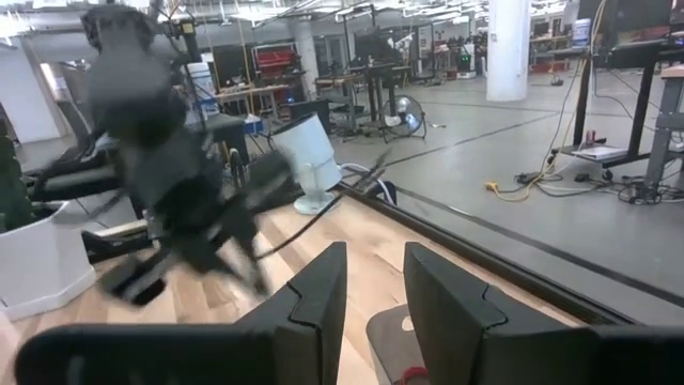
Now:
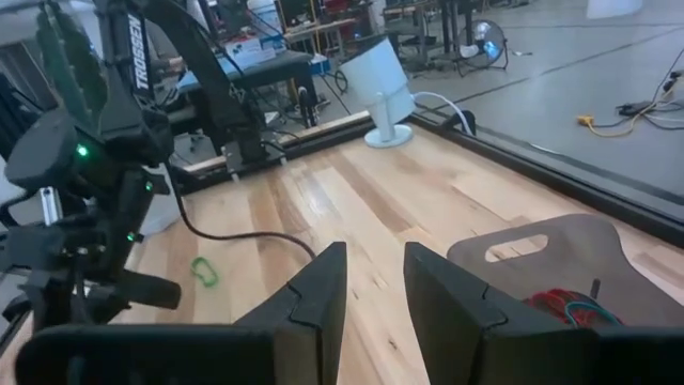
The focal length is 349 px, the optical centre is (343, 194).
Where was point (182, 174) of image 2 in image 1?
[93, 240]
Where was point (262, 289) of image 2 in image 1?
hidden
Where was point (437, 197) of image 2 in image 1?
[361, 264]
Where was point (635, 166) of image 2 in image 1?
[533, 227]
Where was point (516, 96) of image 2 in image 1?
[434, 163]
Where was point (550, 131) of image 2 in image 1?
[464, 194]
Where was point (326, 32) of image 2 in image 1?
[260, 95]
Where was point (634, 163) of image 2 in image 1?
[532, 224]
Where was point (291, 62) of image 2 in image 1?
[224, 126]
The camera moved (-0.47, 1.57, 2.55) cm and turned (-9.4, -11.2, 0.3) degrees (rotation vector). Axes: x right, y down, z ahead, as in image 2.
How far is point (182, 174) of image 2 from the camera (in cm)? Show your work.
Match in image 1: (93, 240)
Lens distortion: small
Without the rotation = (93, 240) rotated by (9.4, 11.2, -0.3) degrees = (186, 181)
Shift in y = 181 - 174 = 7 px, too small to triangulate
Depth ≈ 71.5 cm
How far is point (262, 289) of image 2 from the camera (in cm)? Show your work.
Match in image 1: hidden, so can't triangulate
Depth ≈ 42.2 cm
